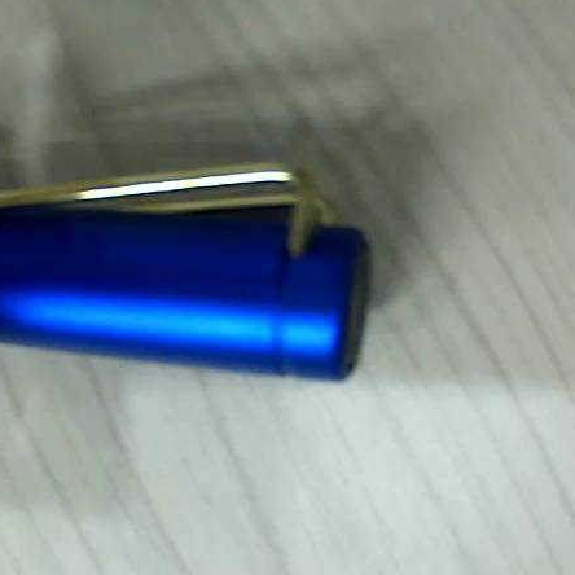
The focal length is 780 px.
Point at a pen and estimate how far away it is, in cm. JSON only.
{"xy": [123, 295], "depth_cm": 5.7}
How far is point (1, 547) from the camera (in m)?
0.07
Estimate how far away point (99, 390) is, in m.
0.07
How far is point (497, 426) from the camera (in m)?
0.06
